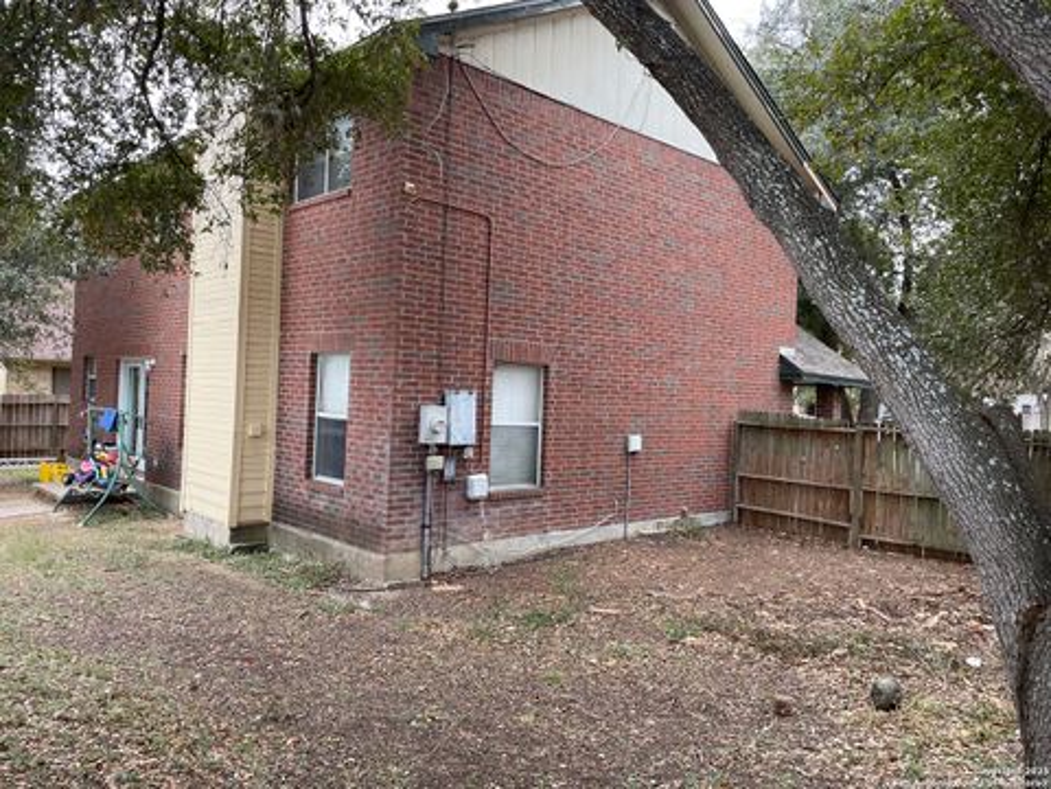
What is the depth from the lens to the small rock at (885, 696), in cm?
529.7
